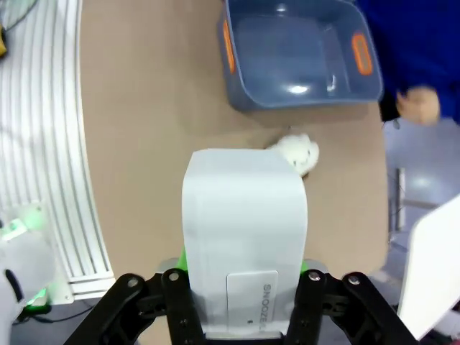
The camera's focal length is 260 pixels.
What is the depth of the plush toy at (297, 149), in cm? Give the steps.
Physical span ≈ 6.8 cm
Endpoints: (282, 137), (315, 164)
Span in the image = √((315 - 282)² + (164 - 137)²) = 43 px
Depth = focal length × physical span / span in the image = 260 × 6.8 / 43 = 41.1 cm
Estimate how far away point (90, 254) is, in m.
0.509
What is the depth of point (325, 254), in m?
0.435
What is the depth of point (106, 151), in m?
0.398
